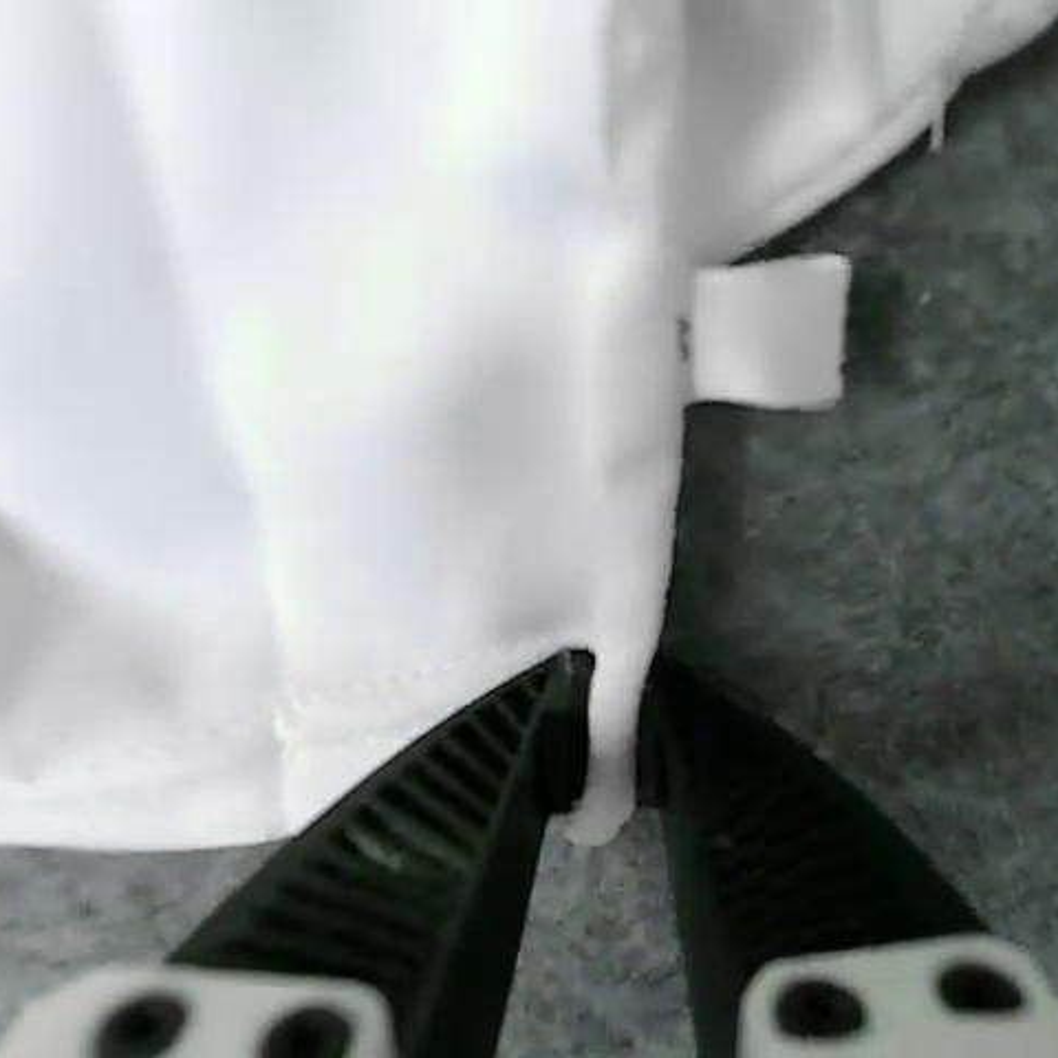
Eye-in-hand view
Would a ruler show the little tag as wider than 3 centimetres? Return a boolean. False
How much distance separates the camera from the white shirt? Approximately 11.3 centimetres
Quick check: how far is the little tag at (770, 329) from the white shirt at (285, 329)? Approximately 5.4 centimetres
